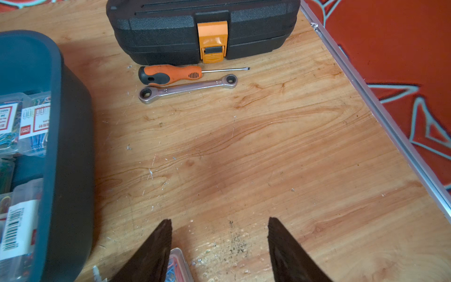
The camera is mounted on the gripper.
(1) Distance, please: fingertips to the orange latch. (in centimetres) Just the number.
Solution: 19.8
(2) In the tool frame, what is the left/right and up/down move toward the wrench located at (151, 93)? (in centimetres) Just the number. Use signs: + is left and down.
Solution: [+9.8, -4.2]
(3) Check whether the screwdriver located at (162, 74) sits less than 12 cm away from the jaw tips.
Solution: No.
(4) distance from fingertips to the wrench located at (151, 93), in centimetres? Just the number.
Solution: 19.0
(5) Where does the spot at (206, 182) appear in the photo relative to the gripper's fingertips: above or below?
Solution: Above.
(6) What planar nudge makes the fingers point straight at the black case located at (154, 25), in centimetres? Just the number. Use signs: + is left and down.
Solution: [+7.9, -11.4]
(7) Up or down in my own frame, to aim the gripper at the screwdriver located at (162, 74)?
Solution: up
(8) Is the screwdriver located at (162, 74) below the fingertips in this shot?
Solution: No.
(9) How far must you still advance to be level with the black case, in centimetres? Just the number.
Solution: 15.3
